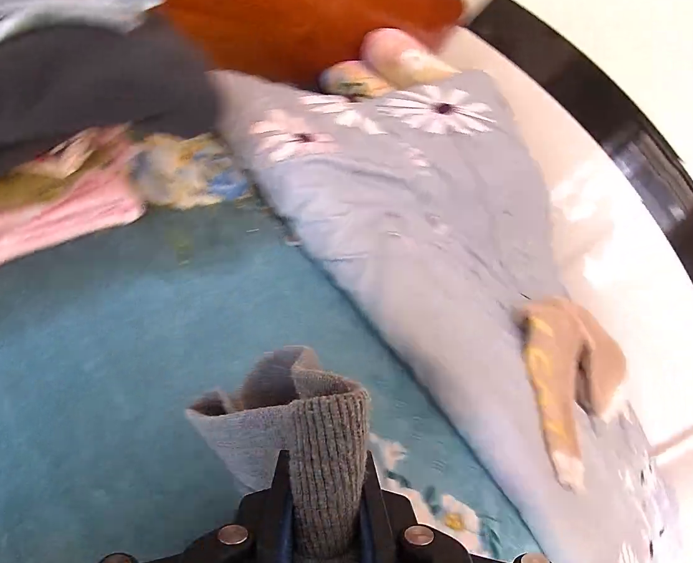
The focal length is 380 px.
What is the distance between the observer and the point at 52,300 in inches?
8.89

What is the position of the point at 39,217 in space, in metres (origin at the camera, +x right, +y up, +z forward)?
(-0.236, 0.065, 0.228)

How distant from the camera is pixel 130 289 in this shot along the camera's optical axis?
0.279 m

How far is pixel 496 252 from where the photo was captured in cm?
85.9

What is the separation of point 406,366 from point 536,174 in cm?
86.7

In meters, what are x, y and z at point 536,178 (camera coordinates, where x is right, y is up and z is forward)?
(0.548, 0.323, 0.999)

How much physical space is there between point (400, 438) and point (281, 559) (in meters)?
0.316

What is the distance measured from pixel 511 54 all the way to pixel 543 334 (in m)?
1.464

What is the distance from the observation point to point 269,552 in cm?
6.3

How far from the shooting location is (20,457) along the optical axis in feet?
0.477

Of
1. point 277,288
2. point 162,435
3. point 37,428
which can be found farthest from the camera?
point 277,288

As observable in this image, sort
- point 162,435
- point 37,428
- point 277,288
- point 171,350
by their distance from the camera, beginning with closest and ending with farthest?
1. point 37,428
2. point 162,435
3. point 171,350
4. point 277,288

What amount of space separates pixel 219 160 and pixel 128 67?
1.041ft

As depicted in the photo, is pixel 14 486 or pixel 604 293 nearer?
pixel 14 486

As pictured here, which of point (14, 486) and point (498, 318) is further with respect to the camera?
point (498, 318)

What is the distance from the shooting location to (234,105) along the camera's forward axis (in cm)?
50.0

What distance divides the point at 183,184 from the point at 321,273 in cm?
19.7

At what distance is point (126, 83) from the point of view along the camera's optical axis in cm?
18.0

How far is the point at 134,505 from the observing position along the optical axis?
175 mm

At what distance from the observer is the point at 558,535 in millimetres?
356

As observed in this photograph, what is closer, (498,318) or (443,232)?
(498,318)

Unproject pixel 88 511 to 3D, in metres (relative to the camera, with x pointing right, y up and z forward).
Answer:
(-0.149, -0.125, 0.153)

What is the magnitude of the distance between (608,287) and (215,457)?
1699 mm
